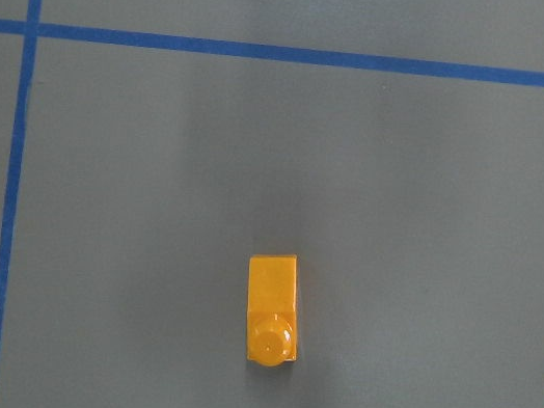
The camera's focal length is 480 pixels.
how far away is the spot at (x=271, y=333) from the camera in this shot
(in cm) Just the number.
28.8

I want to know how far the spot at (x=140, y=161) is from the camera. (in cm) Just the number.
34.7

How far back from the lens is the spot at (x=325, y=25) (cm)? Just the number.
33.6

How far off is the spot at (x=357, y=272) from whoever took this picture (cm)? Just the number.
33.6

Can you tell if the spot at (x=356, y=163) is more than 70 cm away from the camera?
Nope

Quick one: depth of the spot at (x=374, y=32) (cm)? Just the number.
33.4

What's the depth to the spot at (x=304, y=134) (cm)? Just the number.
33.8

